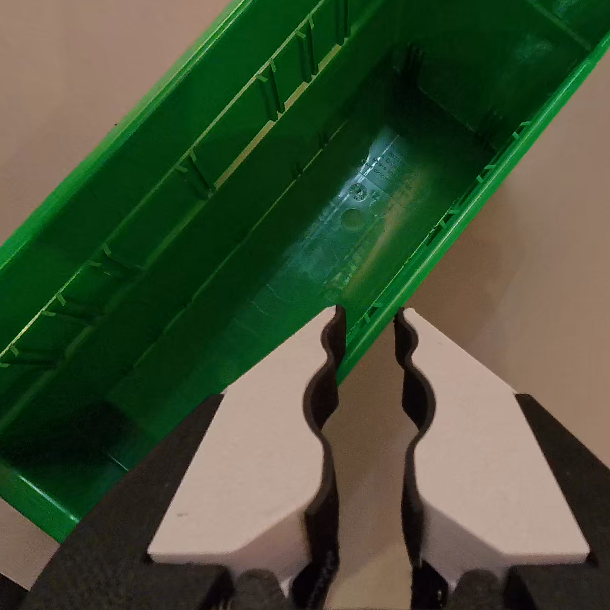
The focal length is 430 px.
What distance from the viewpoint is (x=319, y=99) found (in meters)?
0.209

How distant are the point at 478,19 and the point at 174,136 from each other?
0.139 m

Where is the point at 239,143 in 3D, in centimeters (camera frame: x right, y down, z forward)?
(-2.3, -6.3, 18.7)

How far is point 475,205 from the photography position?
135 millimetres

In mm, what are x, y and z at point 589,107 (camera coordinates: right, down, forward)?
(170, -116, 242)

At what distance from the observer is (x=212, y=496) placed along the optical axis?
0.234ft

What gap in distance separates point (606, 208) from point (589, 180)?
0.063ft

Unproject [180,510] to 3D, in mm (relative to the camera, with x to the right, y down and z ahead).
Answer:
(-19, 33, 70)

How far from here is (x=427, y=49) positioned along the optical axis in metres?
0.220

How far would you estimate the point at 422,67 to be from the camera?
23.1cm

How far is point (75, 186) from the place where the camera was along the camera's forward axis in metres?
0.148

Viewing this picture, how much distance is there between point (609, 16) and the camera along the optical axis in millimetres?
150

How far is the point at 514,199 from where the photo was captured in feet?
0.778

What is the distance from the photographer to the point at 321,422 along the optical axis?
4.01 inches

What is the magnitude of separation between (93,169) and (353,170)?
0.135 metres
